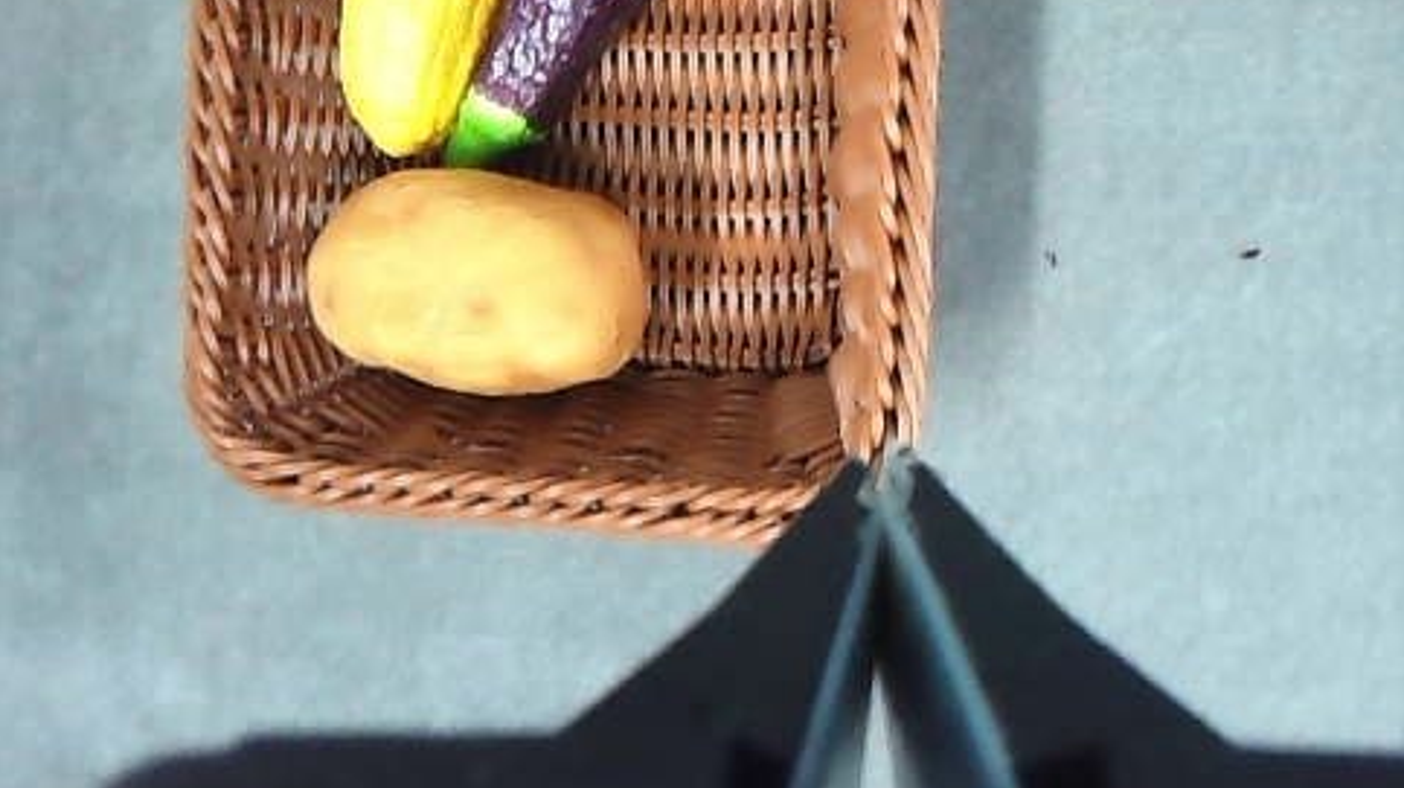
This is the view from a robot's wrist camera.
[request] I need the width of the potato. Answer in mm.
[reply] approx. 53 millimeters
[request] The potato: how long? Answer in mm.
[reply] approx. 84 millimeters
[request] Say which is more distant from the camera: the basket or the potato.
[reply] the basket
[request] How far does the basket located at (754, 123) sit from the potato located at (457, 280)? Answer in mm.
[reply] approx. 94 millimeters
